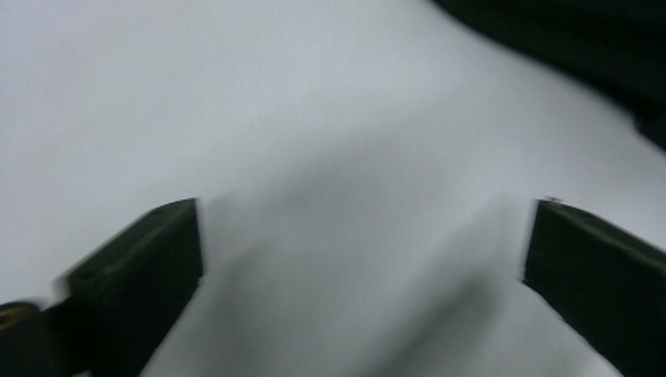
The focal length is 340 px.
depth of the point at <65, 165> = 5.4 inches
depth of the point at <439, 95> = 6.0 inches
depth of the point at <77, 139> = 5.6 inches
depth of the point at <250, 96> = 6.0 inches
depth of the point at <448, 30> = 6.6 inches
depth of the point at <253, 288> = 4.8 inches
